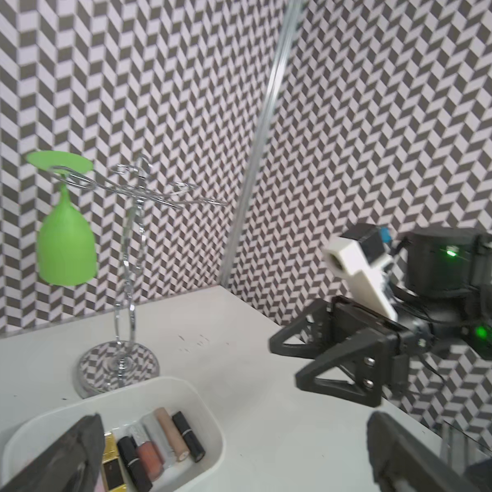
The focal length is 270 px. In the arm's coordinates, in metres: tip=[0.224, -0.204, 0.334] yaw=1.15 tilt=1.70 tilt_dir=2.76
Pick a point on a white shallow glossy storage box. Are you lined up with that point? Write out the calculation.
White shallow glossy storage box: pixel (199, 407)
Spot straight below the gripper: below the image
Offset right in the image ≈ 0.028 m
Offset up in the image ≈ 0.268 m
Image right, in the arm's axes = (cos(yaw), sin(yaw)) = (cos(1.15), sin(1.15)) = (0.408, 0.913)
Image up, in the arm's axes = (-sin(yaw), cos(yaw)) = (-0.913, 0.408)
Move = offset right × image right + offset up × image up = 0.028 × (0.408, 0.913) + 0.268 × (-0.913, 0.408) = (-0.233, 0.135) m
Target = tip + move = (0.224, -0.204) + (-0.233, 0.135) = (-0.009, -0.069) m
Length of the move = √((-0.233)² + 0.135²) = 0.269 m
Lined up (within 0.02 m)? 0.269 ≥ 0.02, so no
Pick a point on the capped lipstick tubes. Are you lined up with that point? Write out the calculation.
Capped lipstick tubes: pixel (165, 442)
Spot straight below the gripper: below the image
Offset right in the image ≈ -0.013 m
Offset up in the image ≈ 0.232 m
Image right, in the arm's axes = (cos(yaw), sin(yaw)) = (cos(1.15), sin(1.15)) = (0.408, 0.913)
Image up, in the arm's axes = (-sin(yaw), cos(yaw)) = (-0.913, 0.408)
Move = offset right × image right + offset up × image up = -0.013 × (0.408, 0.913) + 0.232 × (-0.913, 0.408) = (-0.217, 0.083) m
Target = tip + move = (0.224, -0.204) + (-0.217, 0.083) = (0.007, -0.121) m
Length of the move = √((-0.217)² + 0.083²) = 0.232 m
Lined up (within 0.02 m)? 0.232 ≥ 0.02, so no
